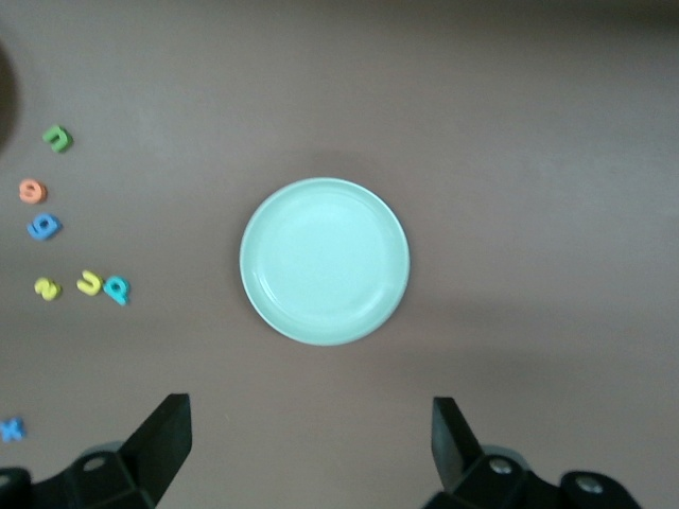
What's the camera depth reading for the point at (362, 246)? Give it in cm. approx. 50.3 cm
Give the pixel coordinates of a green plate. (324, 261)
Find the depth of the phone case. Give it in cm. can't see any phone case
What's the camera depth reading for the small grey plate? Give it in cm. no small grey plate in this image
